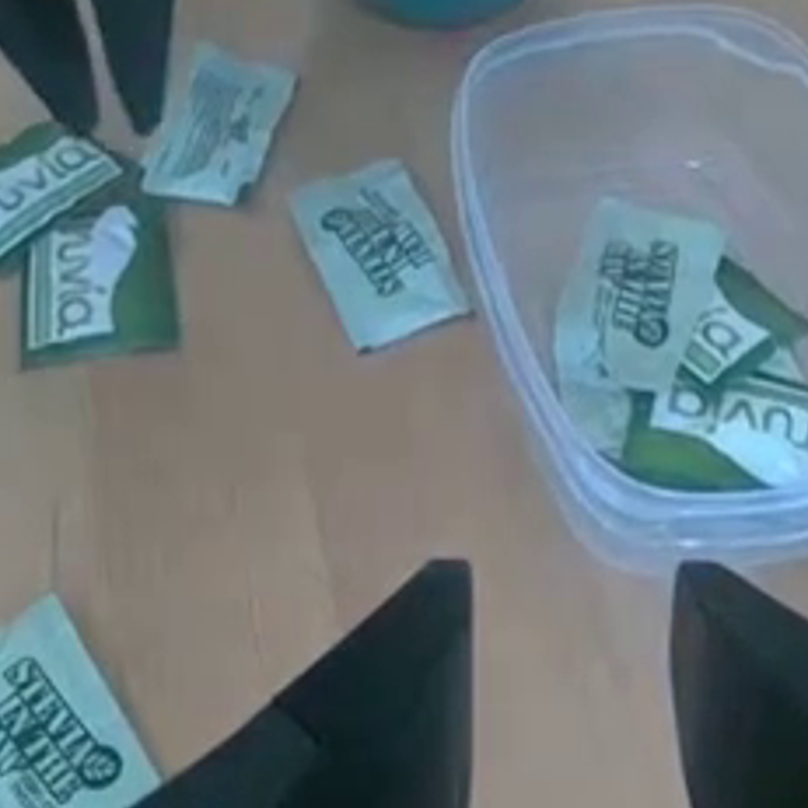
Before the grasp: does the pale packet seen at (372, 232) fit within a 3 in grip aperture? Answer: Yes.
